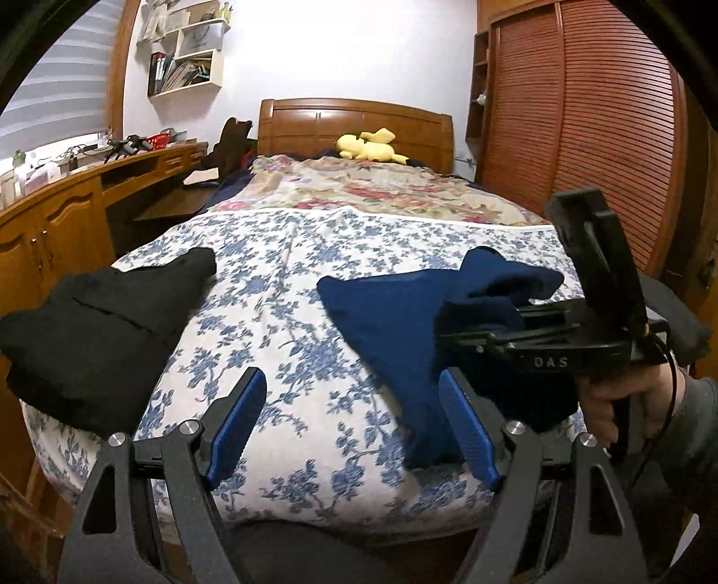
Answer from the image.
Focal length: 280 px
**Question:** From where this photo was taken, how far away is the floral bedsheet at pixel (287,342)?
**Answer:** It's about 0.29m away.

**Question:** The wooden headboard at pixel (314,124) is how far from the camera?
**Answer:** About 1.59m from the camera.

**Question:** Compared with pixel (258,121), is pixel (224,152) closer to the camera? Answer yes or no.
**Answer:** yes

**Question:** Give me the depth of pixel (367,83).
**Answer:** The depth is 1.53m.

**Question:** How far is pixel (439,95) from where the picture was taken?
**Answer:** Around 1.61m.

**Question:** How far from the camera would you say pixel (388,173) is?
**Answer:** Roughly 1.46m from the viewpoint.

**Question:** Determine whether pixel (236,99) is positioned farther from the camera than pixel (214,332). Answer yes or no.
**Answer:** yes

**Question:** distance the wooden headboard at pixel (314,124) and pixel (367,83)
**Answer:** About 0.51m.

